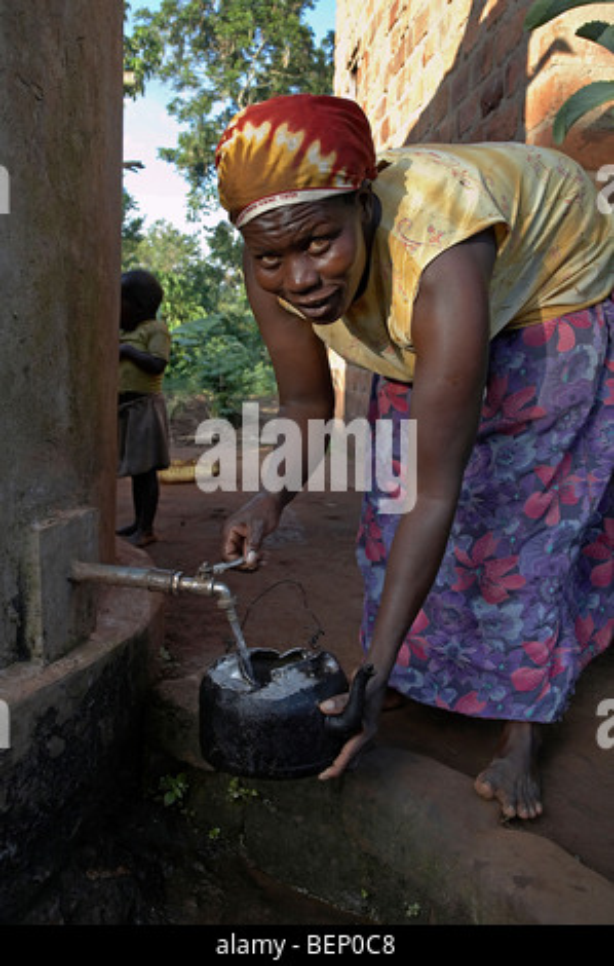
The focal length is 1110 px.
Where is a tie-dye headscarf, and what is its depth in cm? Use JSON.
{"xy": [292, 153], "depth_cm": 142.4}
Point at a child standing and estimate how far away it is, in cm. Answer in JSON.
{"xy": [142, 399], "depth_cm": 362.6}
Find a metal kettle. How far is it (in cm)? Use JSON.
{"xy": [276, 714], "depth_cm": 147.1}
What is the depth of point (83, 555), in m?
1.779
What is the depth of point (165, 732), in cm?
195.3
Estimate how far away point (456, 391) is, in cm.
148.4
